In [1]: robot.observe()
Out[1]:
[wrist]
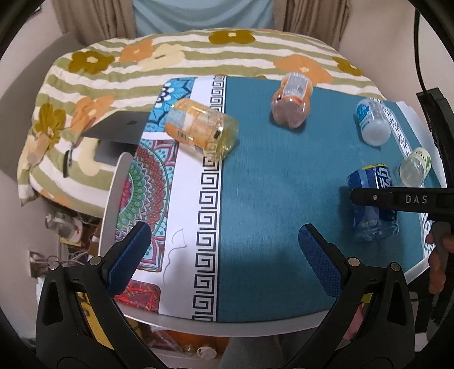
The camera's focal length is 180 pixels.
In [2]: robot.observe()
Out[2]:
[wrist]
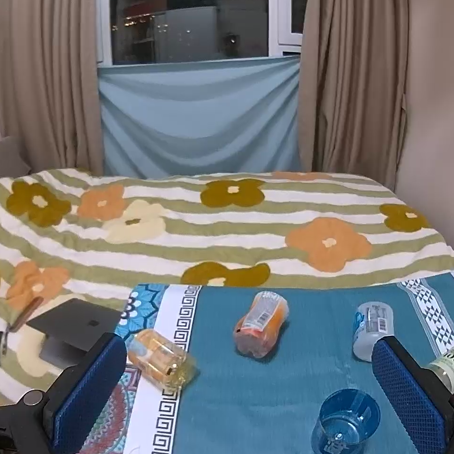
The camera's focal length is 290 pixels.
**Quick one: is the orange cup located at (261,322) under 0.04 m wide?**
No.

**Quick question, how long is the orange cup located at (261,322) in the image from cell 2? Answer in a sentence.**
It comes to about 0.101 m.

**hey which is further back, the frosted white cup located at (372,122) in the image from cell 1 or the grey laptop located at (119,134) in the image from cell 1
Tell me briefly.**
The grey laptop, by depth.

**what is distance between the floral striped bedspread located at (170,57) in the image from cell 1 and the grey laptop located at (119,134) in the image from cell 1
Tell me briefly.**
About 0.552 m.

